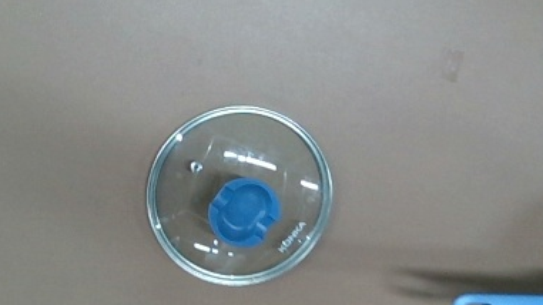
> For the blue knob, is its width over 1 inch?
Yes
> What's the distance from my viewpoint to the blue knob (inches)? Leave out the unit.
18.5
